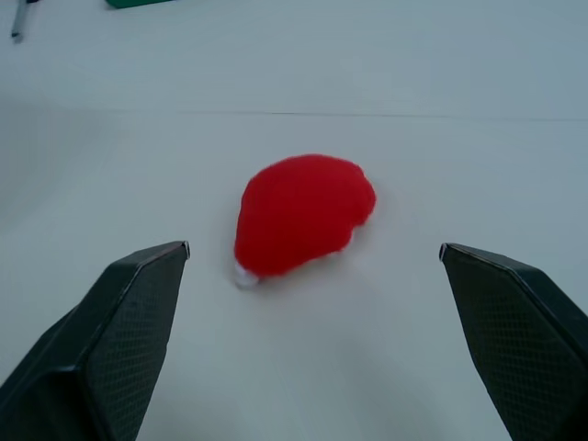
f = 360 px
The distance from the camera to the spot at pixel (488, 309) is 3.1 inches.
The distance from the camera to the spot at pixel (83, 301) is 2.5 inches.
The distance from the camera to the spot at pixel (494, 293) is 3.0 inches.
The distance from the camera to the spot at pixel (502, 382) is 2.9 inches.
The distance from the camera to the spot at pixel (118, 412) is 2.4 inches.
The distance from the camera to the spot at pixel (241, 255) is 7.0 inches.
